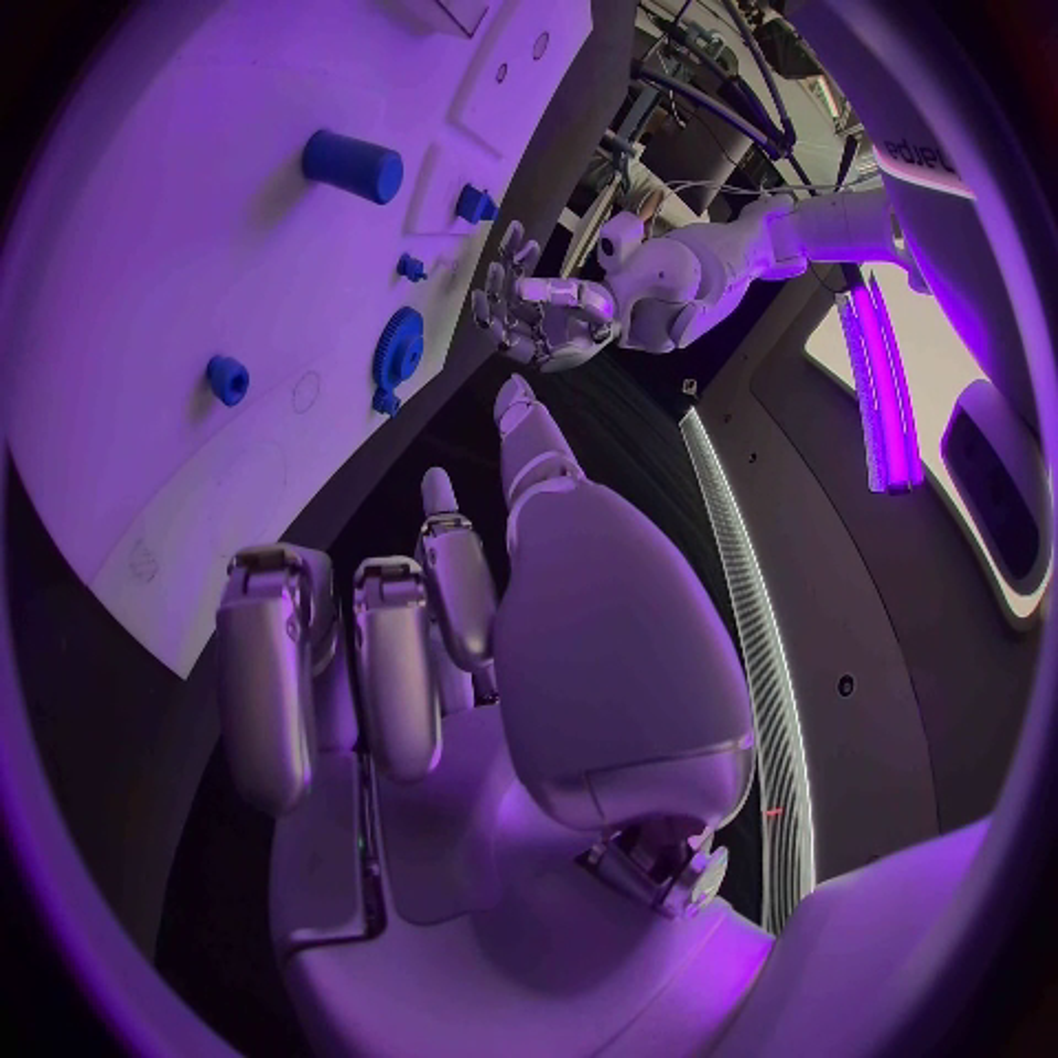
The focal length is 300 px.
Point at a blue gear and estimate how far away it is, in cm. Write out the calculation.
Pixel: (397, 351)
Endpoints: (373, 407), (416, 312)
Apparent size = √((416 - 373)² + (407 - 312)²) = 104 px
True size ≈ 7.6 cm
Distance from the camera = focal length · true size / apparent size = 300 · 7.6 / 104 = 21.9 cm
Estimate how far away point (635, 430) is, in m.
1.659
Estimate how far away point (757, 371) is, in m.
1.882
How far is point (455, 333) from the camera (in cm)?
37.7
